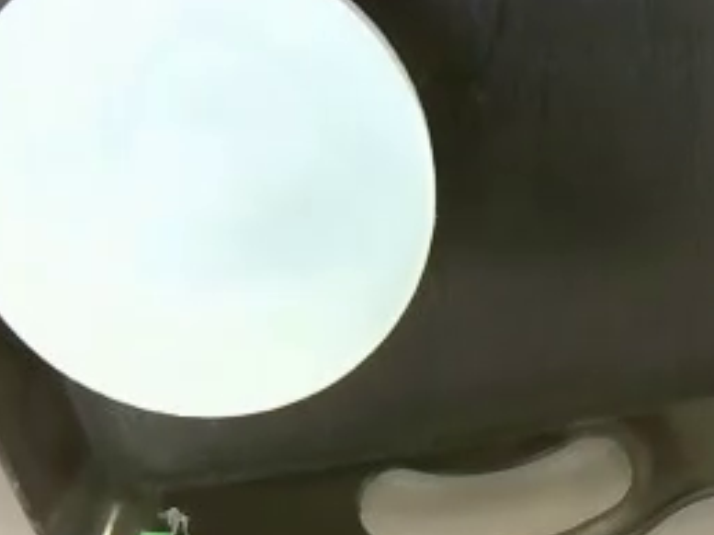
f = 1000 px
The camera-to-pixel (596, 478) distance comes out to 296 millimeters.
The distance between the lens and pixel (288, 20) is 200 millimeters.
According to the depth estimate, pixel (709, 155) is 261 millimeters from the camera.
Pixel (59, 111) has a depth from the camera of 212 millimeters.
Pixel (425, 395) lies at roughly 298 millimeters from the camera.
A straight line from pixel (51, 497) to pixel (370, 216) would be 155 millimeters long.
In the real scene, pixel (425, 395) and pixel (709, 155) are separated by 109 millimeters, point to point.
